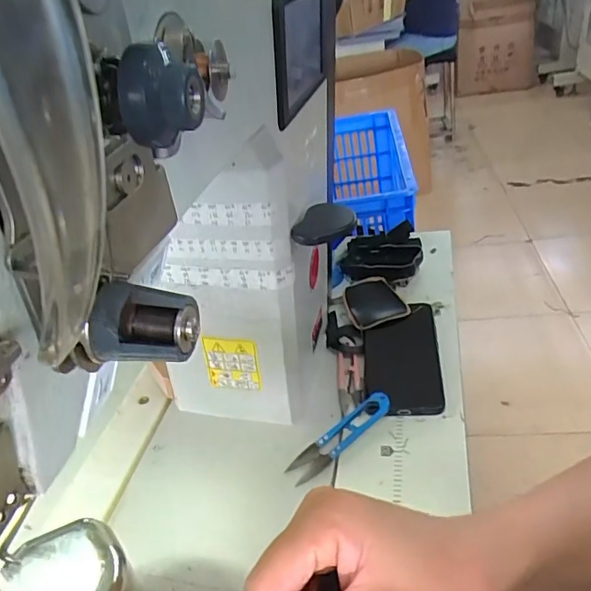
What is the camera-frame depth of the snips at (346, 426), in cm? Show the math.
Opposite edges: (296, 483), (390, 401)
Actual size across the line of sight ≈ 11.5 cm
Size in the image = √((390 − 296)² + (483 − 401)²) = 125 px
Focal length ≈ 510 px
Distance = focal length × actual size ÷ size in the image = 510 × 11.5 ÷ 125 = 46.9 cm
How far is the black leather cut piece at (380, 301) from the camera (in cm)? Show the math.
Opposite edges: (351, 321), (405, 303)
Actual size across the line of sight ≈ 7.0 cm
Size in the image = √((405 − 351)² + (321 − 303)²) = 57 px
Distance = focal length × actual size ÷ size in the image = 510 × 7.0 ÷ 57 = 62.6 cm
